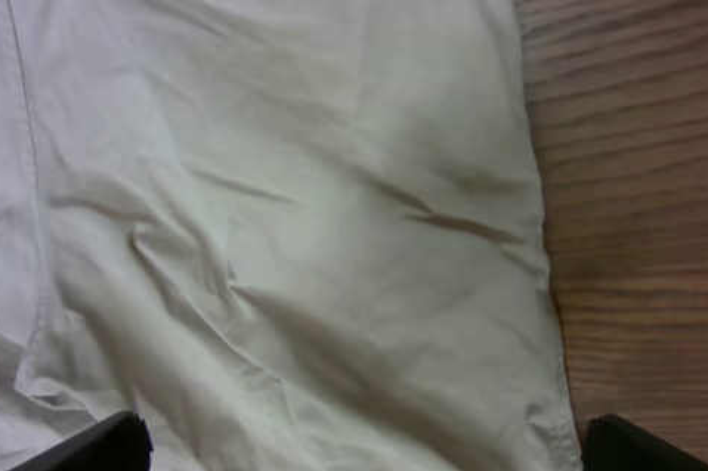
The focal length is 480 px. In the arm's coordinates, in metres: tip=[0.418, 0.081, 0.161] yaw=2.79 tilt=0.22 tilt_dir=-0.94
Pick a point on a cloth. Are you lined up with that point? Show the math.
Cloth: pixel (219, 201)
Going straight down, the gripper lands at: (425, 234)
Error right in the image ≈ -0.116 m
Error up in the image ≈ 0.013 m
Image right, in the arm's axes = (cos(yaw), sin(yaw)) = (cos(2.79), sin(2.79)) = (-0.939, 0.344)
Image up, in the arm's axes = (-sin(yaw), cos(yaw)) = (-0.344, -0.939)
Move = error right × image right + error up × image up = -0.116 × (-0.939, 0.344) + 0.013 × (-0.344, -0.939) = (0.104, -0.052) m
New position = tip + move = (0.418, 0.081) + (0.104, -0.052) = (0.522, 0.029) m
Distance to move = √(0.104² + (-0.052)²) = 0.116 m
Lined up (within 0.02 m)? 0.116 ≥ 0.02, so no
